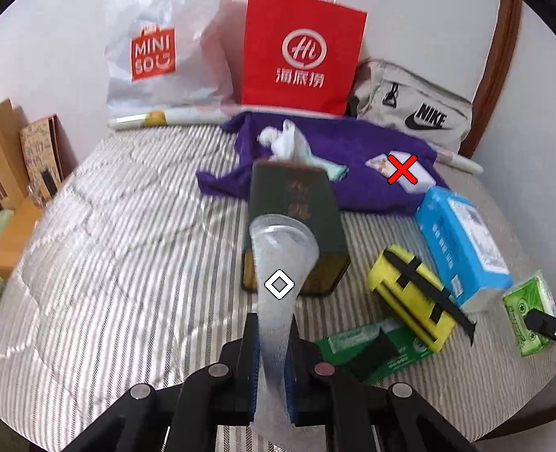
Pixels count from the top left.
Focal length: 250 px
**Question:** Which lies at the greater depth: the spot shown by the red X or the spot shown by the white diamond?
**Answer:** the spot shown by the red X

